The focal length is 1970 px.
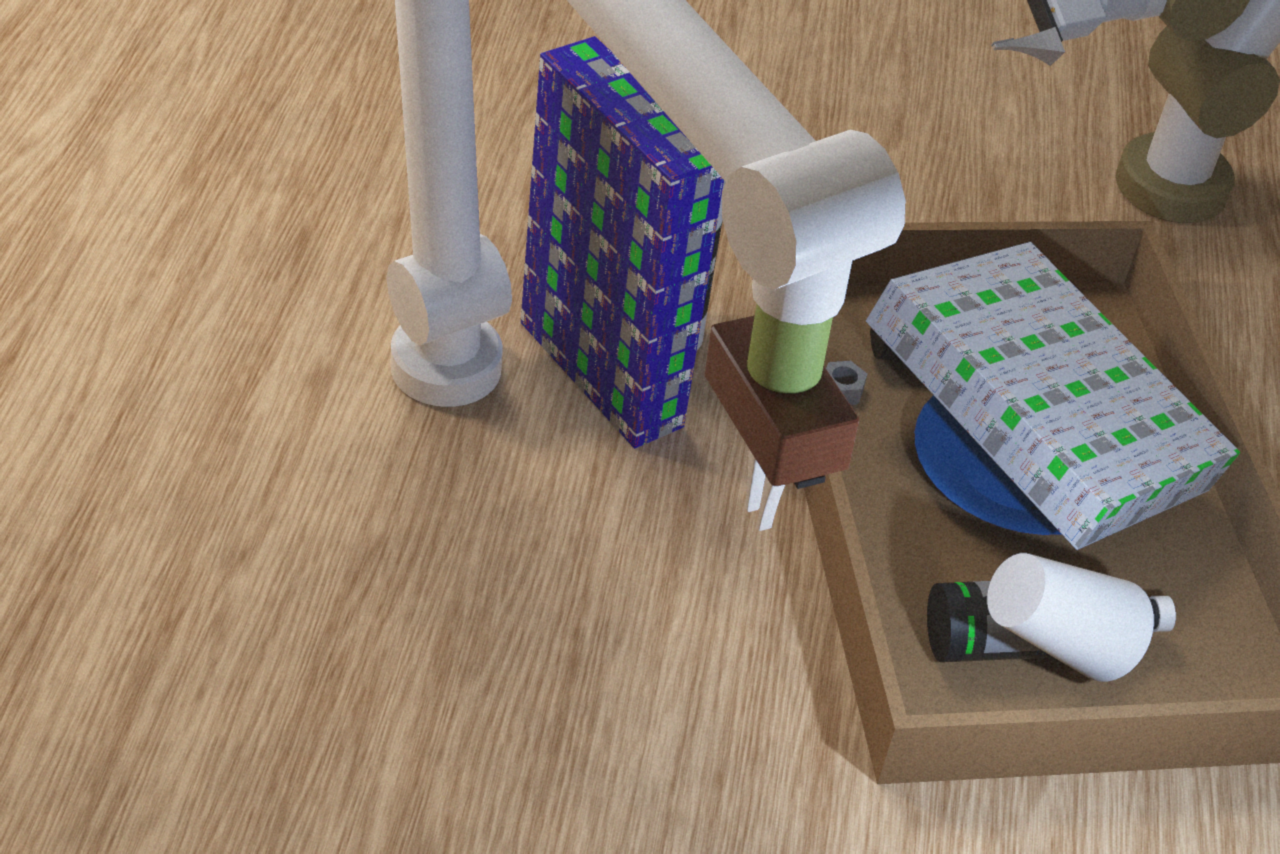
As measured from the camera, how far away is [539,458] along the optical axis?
1.775 meters

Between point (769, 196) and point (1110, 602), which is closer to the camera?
point (769, 196)

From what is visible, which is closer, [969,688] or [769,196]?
[769,196]

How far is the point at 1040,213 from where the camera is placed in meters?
2.097

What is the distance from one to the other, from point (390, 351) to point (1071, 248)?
689 mm

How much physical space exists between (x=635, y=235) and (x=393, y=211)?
42.6cm

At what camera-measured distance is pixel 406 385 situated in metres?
1.802

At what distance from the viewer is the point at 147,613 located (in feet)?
5.282

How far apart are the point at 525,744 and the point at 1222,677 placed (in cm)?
59.6

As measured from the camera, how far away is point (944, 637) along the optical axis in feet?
5.327

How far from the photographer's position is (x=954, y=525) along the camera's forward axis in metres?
1.763

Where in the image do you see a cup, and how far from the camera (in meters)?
(1073, 614), 1.516 meters

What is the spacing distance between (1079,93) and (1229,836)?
0.996 m

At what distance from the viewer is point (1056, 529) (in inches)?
68.70

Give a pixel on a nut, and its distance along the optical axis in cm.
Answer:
[849,377], 187.2 cm

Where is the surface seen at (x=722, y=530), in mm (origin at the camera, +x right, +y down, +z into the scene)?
(73, 91, 1735)

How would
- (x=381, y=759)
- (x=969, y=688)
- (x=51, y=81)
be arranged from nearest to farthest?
(x=381, y=759), (x=969, y=688), (x=51, y=81)

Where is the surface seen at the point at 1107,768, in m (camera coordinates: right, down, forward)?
(0.377, 0.275, 1.588)

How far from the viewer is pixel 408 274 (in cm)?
172.6
